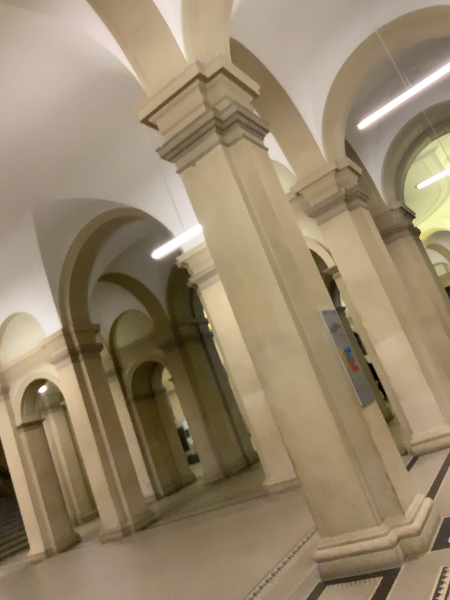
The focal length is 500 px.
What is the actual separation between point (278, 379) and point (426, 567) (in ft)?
5.81

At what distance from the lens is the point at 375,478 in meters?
4.20

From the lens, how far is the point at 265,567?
15.9ft

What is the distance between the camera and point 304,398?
4.36m

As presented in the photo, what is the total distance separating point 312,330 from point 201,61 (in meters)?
2.80

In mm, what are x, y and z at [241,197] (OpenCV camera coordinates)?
(167, -916, 4770)

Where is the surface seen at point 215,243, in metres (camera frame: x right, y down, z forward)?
(-0.08, -0.48, 4.87)

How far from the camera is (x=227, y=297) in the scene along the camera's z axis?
4.83 m

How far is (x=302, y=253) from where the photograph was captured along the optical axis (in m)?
4.86

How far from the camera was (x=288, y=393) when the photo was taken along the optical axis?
4.43m

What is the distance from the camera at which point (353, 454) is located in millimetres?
4215

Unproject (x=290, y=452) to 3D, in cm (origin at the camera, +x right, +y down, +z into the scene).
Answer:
(59, 140, 444)

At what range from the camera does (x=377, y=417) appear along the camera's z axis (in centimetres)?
457

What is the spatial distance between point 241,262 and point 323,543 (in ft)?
8.30

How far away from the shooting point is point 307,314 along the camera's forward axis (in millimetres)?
4520
